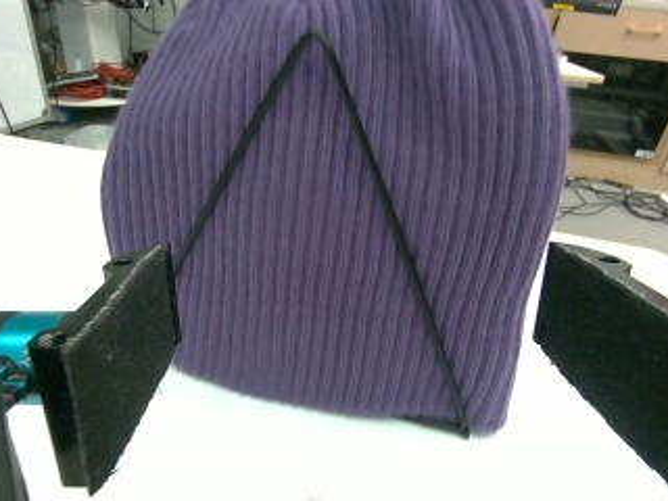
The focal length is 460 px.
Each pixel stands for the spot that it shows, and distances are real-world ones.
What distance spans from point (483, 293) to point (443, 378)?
0.052 m

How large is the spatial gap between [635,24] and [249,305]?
252.9cm

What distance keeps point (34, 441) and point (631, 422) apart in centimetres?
23.2

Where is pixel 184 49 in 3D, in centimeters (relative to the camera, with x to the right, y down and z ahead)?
(-6.6, -9.0, 19.7)

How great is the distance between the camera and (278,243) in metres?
0.204

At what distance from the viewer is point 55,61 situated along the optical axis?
8.577 feet

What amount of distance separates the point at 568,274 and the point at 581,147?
8.975 feet

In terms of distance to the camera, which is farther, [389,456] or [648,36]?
[648,36]

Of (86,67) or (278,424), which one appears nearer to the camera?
(278,424)

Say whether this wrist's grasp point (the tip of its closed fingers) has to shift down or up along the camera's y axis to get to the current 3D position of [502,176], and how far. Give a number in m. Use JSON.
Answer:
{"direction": "up", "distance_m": 0.034}

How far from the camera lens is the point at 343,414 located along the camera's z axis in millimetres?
236

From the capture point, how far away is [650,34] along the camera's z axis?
2.085 m

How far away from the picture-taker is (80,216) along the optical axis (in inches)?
15.17

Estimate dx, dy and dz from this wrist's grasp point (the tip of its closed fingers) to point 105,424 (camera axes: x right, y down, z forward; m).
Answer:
(-0.038, 0.021, -0.045)

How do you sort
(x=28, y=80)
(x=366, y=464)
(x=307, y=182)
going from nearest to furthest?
(x=307, y=182)
(x=366, y=464)
(x=28, y=80)

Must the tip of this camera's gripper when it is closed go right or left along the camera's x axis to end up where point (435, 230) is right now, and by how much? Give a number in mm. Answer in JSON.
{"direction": "right", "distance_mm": 38}

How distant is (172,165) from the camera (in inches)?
7.93

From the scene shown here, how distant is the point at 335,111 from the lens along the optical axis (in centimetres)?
17.6

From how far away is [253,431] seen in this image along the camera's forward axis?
0.222 m

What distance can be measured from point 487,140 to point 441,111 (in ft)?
0.064

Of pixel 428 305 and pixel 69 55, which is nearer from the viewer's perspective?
pixel 428 305

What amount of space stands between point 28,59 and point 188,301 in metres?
2.461

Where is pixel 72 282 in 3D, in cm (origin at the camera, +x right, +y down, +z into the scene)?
(-18.2, 2.2, 30.4)

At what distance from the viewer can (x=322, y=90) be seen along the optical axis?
0.174m

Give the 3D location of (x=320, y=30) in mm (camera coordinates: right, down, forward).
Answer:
(-5, -81, 166)

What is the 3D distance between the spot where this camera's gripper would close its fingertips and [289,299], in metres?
0.106

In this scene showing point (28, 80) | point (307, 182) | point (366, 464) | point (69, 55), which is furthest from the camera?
point (69, 55)
